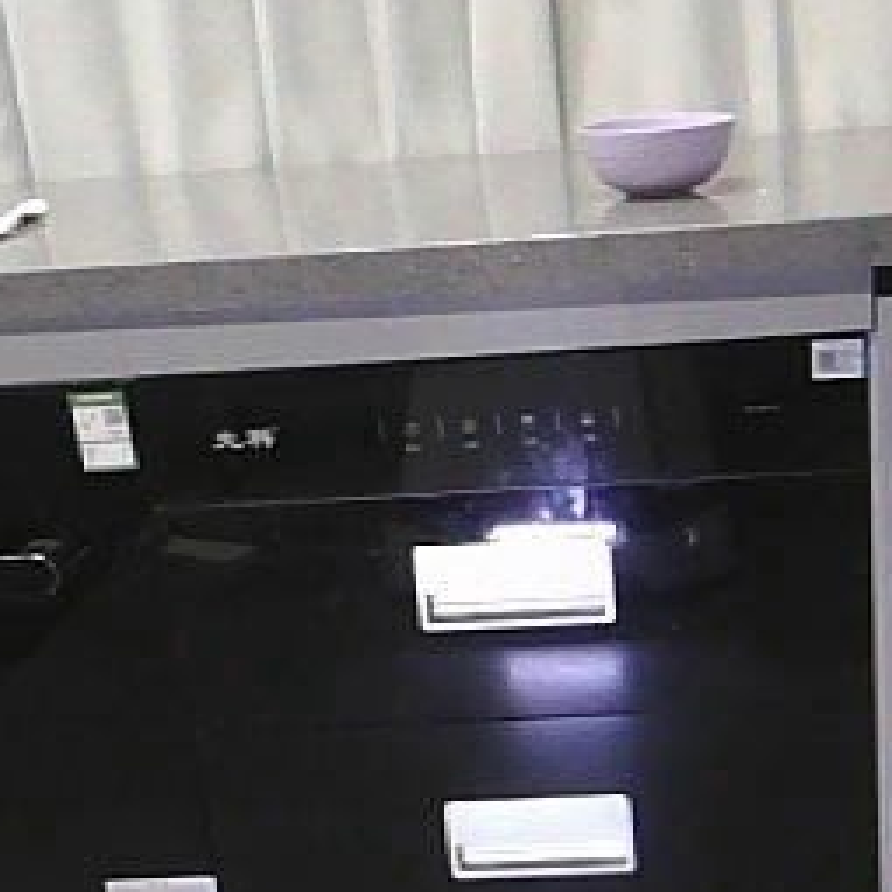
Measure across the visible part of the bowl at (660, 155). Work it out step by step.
Actual span ≈ 11.0 cm
Endpoints: (585, 155), (722, 155)
Apparent span = 722 − 585 = 137 px
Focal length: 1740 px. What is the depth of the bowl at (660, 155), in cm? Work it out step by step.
Distance from the camera = focal length × actual span / apparent span = 1740 × 11.0 / 137 = 139.7 cm
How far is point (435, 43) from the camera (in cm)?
184.3
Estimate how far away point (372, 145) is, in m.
1.90
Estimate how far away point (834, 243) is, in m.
1.27
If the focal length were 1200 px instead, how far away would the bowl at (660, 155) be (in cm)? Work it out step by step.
Distance from the camera = focal length × actual span / apparent span = 1200 × 11.0 / 137 = 96.4 cm
